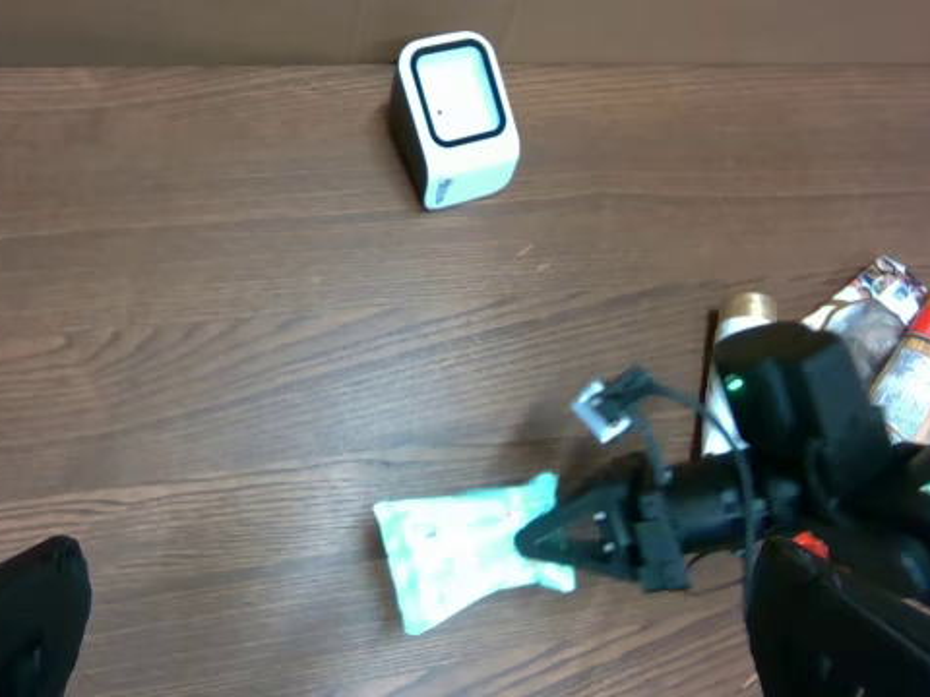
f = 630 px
Input: I need the width of the white cube-shaped scanner.
A: 10.1cm
B: 19.1cm
C: 2.8cm
D: 5.3cm
Output: A
Input: Where along the depth axis is the white cube-shaped scanner, counting from the camera?
A: 52.6cm
B: 24.8cm
C: 11.7cm
D: 111.7cm
Output: A
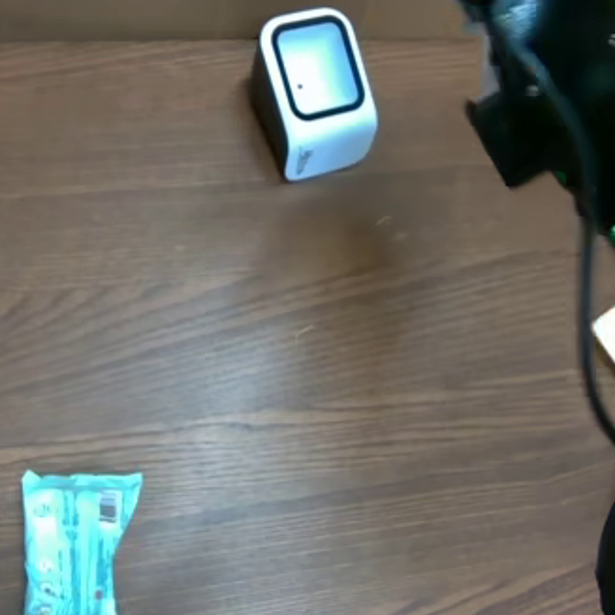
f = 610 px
Input: Where along the depth axis is the white cube-shaped scanner, counting from the camera?
A: 25.7cm
B: 52.8cm
C: 108.5cm
D: 223.0cm
Output: B
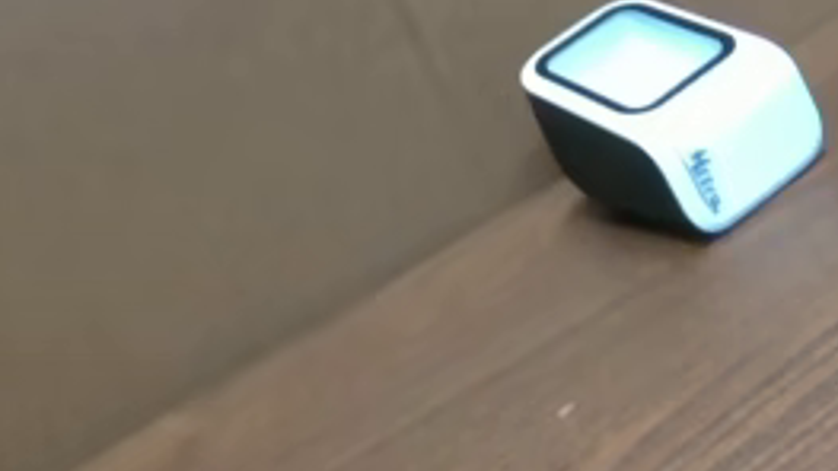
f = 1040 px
Input: Where along the depth axis is the white cube-shaped scanner, counting from the camera?
A: 75.2cm
B: 30.0cm
C: 47.5cm
Output: C
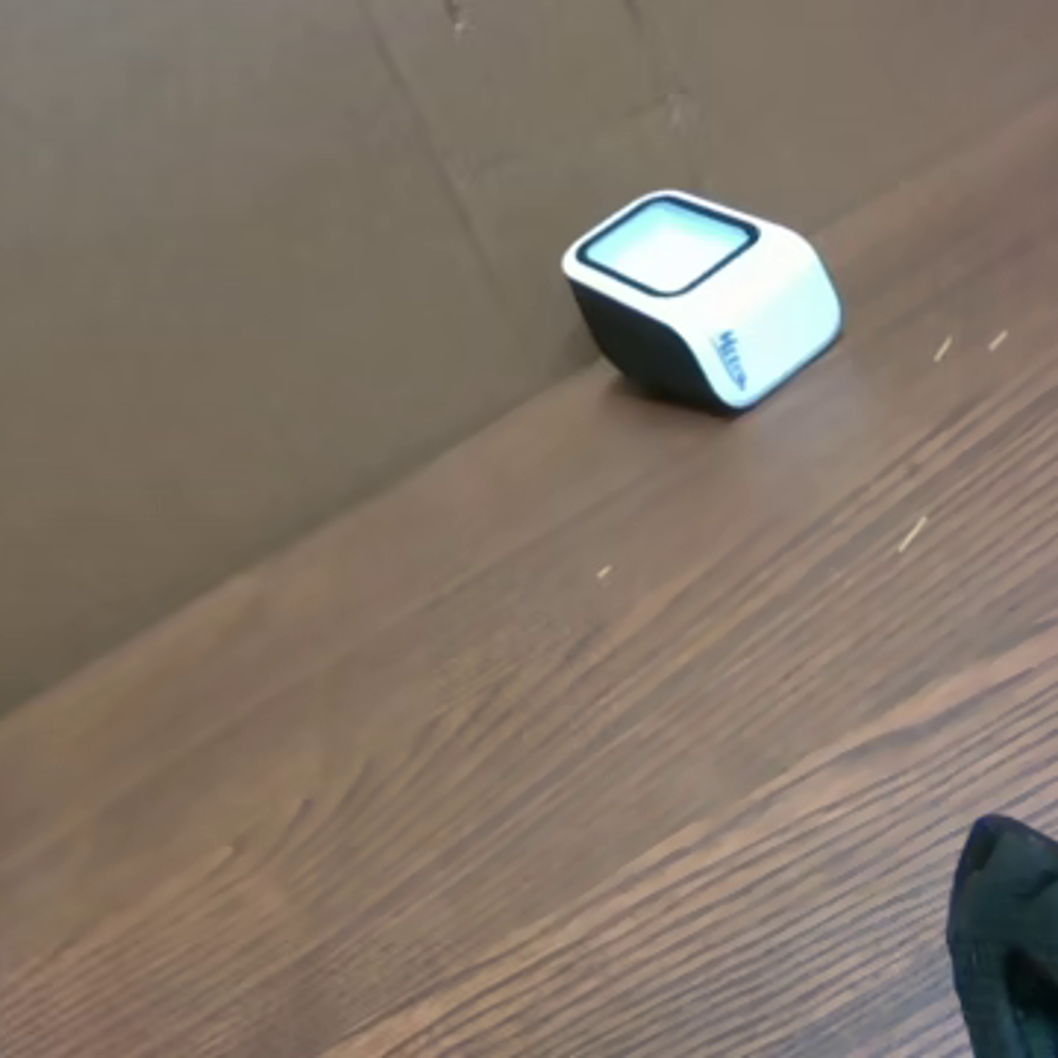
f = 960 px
Input: Where along the depth axis is the white cube-shaped scanner, counting from the camera?
A: 47.5cm
B: 22.5cm
C: 100.4cm
Output: A
